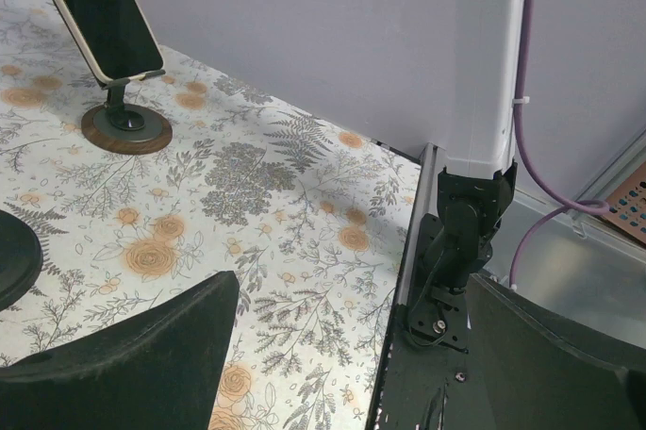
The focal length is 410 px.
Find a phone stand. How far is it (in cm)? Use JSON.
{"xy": [125, 127], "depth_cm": 45.6}
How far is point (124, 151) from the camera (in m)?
0.445
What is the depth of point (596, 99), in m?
0.628
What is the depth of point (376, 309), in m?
0.428
